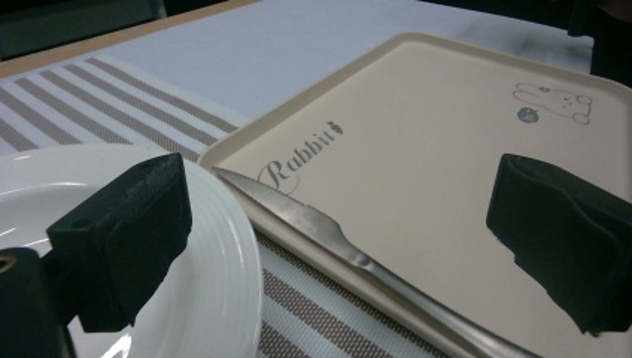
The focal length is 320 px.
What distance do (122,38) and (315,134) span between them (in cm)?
33.0

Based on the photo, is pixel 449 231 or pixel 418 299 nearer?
pixel 418 299

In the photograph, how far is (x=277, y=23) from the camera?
499 mm

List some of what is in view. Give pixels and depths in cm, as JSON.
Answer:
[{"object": "knife", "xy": [336, 236], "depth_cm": 19.1}]

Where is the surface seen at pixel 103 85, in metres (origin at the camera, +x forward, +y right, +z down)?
(0.321, -0.212, -0.093)

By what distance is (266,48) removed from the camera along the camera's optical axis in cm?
41.5

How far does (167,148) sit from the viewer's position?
251mm

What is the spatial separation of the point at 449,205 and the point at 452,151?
2.53 inches

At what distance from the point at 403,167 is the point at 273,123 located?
4.46 inches

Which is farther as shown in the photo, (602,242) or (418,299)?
(418,299)

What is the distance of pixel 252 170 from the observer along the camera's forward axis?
23.4 centimetres

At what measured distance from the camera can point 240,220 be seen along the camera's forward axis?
0.16m

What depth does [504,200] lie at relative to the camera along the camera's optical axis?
8.2 cm

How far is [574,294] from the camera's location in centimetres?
6.6

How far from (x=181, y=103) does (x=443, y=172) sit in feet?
0.78

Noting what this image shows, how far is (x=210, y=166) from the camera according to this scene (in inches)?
9.07

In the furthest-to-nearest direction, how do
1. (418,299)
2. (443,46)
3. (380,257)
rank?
(443,46) → (380,257) → (418,299)

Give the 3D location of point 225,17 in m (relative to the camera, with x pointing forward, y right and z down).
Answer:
(0.508, -0.143, -0.256)
